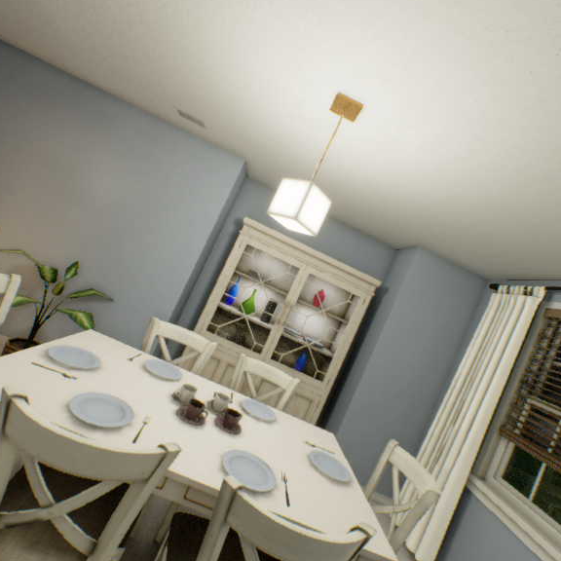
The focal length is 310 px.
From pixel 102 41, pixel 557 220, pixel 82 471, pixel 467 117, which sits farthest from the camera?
pixel 102 41

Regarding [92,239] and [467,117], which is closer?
[467,117]

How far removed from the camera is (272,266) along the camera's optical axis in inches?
136

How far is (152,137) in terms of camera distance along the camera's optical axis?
2940mm

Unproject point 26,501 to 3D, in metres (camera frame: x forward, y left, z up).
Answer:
(1.07, 0.85, -0.74)

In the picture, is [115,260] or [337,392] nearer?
[115,260]

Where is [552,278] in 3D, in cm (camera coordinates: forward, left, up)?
(249, -219, 2)

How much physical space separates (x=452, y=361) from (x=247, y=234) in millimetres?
2450

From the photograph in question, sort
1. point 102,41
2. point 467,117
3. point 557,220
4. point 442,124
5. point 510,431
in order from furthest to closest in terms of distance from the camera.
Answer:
point 510,431 → point 102,41 → point 557,220 → point 442,124 → point 467,117

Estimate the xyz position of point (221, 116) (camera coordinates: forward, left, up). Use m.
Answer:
(2.34, 0.45, 1.25)

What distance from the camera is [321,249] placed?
361 cm

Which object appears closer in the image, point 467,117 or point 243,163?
point 467,117

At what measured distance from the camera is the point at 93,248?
2901 mm

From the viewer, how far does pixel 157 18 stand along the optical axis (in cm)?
159

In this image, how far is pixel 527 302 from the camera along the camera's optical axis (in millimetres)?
2459

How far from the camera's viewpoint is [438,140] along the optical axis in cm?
154

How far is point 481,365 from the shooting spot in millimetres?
2608

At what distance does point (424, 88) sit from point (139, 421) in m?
1.80

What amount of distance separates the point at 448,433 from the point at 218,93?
124 inches

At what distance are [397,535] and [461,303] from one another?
2.40 m

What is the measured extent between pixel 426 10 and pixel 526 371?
8.67ft

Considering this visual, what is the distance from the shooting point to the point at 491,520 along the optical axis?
86.9 inches

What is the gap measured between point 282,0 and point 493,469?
325 cm
